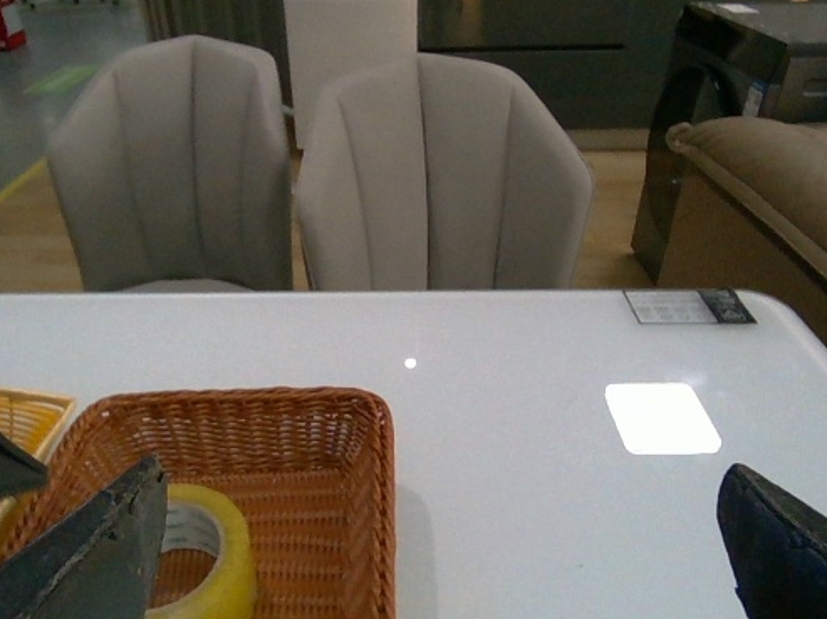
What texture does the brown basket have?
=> A woven, wicker-like texture
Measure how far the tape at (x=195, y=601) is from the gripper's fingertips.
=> The Euclidean distance from the gripper fingertips to the tape at (x=195, y=601) is 13.2 in.
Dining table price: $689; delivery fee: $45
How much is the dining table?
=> The dining table costs $689.
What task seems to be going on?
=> A gripper seems to be picking up or placing a roll of tape at a basket on the table.
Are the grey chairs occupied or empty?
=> The grey chairs are empty.
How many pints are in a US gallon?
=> There are 8 pints in a US gallon.
